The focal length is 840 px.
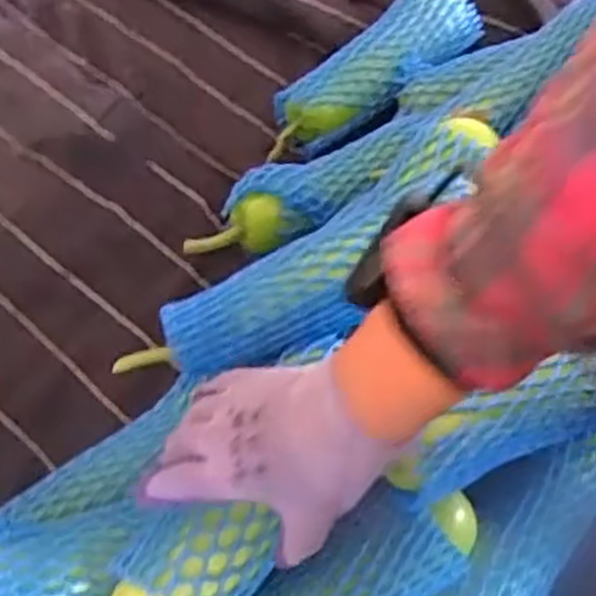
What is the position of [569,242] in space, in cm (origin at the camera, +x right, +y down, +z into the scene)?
(10.6, -2.1, 33.7)

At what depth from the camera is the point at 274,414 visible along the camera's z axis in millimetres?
453

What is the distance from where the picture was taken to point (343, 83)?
32.86 inches

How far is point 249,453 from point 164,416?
19.7 cm

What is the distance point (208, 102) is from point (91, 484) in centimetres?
45.3

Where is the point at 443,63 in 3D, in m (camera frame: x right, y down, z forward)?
(0.142, -0.229, 0.856)

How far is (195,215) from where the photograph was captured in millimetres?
778

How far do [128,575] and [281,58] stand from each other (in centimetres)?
61.8

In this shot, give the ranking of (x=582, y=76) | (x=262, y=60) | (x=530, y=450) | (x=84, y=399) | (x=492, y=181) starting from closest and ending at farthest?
(x=582, y=76), (x=492, y=181), (x=530, y=450), (x=84, y=399), (x=262, y=60)

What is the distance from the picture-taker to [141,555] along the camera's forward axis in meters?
0.502

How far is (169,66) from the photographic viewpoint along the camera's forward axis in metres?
0.925

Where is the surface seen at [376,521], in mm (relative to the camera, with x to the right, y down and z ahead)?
(51, 145, 538)

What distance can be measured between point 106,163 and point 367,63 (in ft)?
0.896

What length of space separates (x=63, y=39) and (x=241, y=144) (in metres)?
0.254

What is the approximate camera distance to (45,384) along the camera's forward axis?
2.351ft

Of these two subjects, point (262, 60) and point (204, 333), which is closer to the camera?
point (204, 333)

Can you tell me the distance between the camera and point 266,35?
36.89 inches

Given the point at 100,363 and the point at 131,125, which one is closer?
the point at 100,363

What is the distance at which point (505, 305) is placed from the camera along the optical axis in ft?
1.180

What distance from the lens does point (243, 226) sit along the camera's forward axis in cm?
75.6

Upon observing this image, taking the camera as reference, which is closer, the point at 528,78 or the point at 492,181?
the point at 492,181

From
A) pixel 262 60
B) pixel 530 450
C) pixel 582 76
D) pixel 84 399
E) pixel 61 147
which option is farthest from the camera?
pixel 262 60

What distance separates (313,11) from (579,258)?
659 mm
